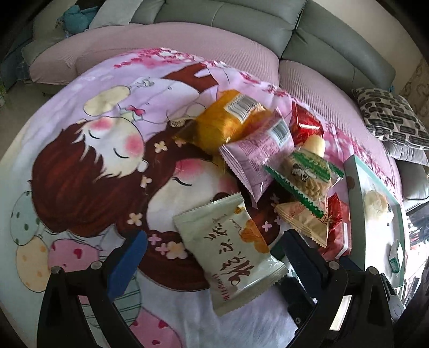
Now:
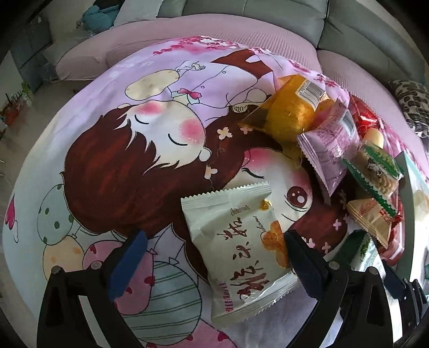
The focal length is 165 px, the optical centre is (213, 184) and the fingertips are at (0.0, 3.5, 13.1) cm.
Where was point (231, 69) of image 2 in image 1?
[177, 84]
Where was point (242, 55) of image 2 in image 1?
[192, 69]
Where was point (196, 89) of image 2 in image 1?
[141, 106]
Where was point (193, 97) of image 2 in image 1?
[138, 113]
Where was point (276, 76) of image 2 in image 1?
[219, 90]
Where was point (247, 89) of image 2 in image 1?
[188, 104]
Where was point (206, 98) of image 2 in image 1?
[149, 115]
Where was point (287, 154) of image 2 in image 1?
[216, 163]
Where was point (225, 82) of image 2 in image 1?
[168, 98]
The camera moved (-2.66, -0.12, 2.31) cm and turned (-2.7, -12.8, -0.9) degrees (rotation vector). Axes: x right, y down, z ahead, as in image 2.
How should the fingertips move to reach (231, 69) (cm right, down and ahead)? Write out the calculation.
Same point in image 1: (177, 84)
Lens distortion: too large to triangulate
Depth ≈ 17.0 cm
Right of the camera ≈ 2.2 cm
Down from the camera ≈ -14.5 cm
From the fingertips = (right, down, depth) − fingertips = (2.2, -14.5, 17.0) − (0.0, 3.5, 13.1) = (2.2, -18.0, 3.9) cm
Is that point where the fingertips would close? no
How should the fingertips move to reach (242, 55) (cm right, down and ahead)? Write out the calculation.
Same point in image 1: (192, 69)
Lens distortion: too large to triangulate
Depth ≈ 20.4 cm
Right of the camera ≈ 4.6 cm
Down from the camera ≈ -20.9 cm
From the fingertips = (right, down, depth) − fingertips = (4.6, -20.9, 20.4) − (0.0, 3.5, 13.1) = (4.6, -24.4, 7.3) cm
Is that point where the fingertips would close? no
